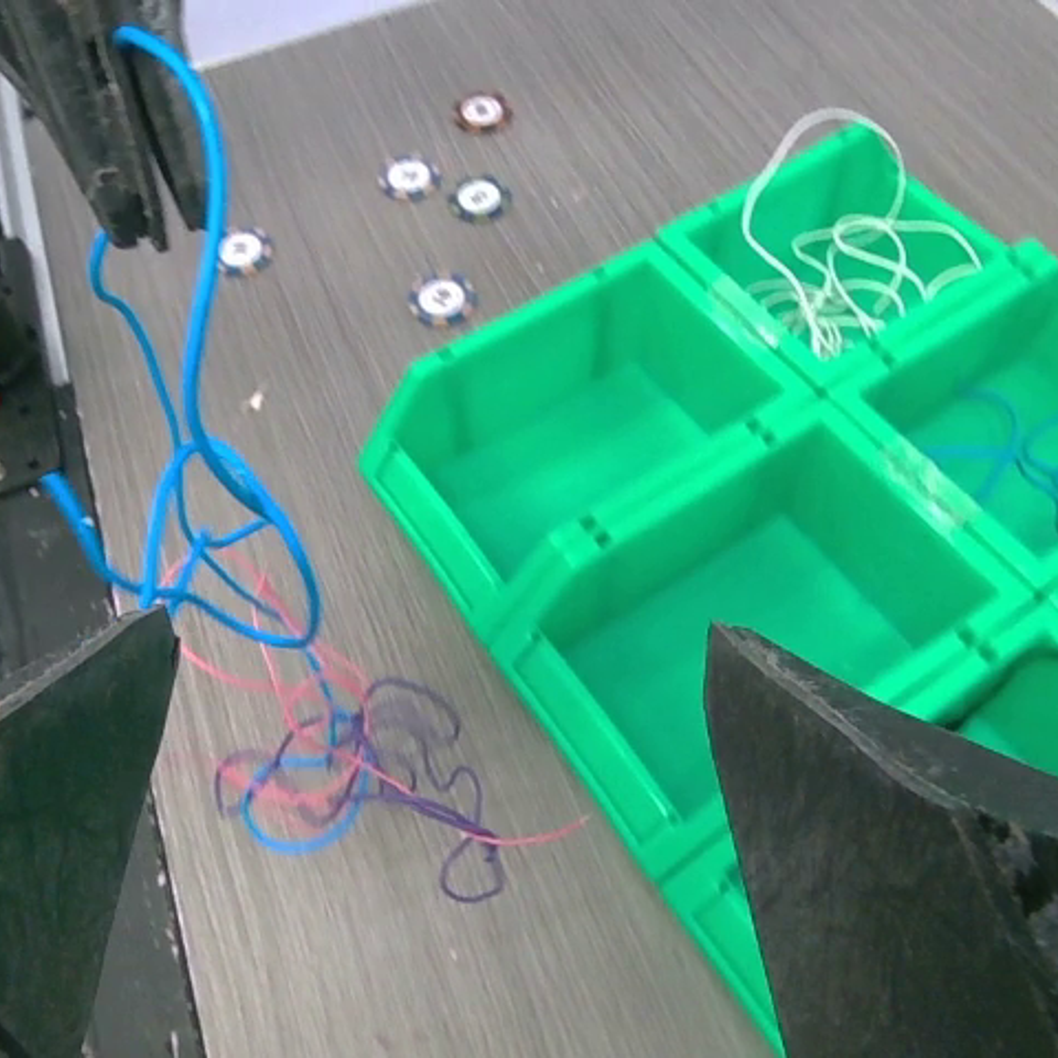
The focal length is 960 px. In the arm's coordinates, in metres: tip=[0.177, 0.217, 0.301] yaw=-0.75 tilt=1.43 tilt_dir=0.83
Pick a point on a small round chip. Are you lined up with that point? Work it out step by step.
Small round chip: at (444, 296)
Going straight down, the gripper lands at: (498, 935)
Offset right in the picture ≈ -0.023 m
Offset up in the picture ≈ 0.355 m
Picture right, in the arm's axes = (cos(yaw), sin(yaw)) = (cos(-0.75), sin(-0.75)) = (0.732, -0.682)
Picture up, in the arm's axes = (-sin(yaw), cos(yaw)) = (0.682, 0.732)
Move = offset right · picture right + offset up · picture up = -0.023 · (0.732, -0.682) + 0.355 · (0.682, 0.732) = (0.225, 0.276) m
New position = tip + move = (0.177, 0.217) + (0.225, 0.276) = (0.402, 0.493) m
Length of the move = √(0.225² + 0.276²) = 0.356 m
Lined up (within 0.02 m)? 0.356 ≥ 0.02, so no
